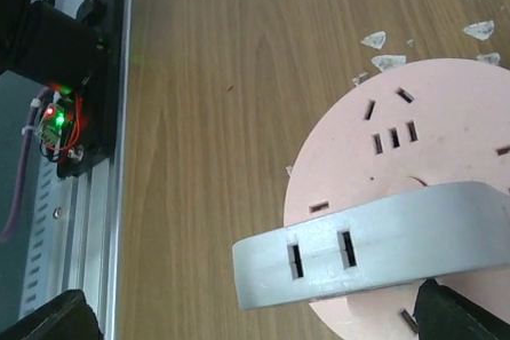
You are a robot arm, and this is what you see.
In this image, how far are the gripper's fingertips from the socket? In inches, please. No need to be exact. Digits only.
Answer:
3
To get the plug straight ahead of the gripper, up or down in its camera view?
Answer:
up
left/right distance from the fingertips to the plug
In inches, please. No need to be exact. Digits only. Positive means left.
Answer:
-1
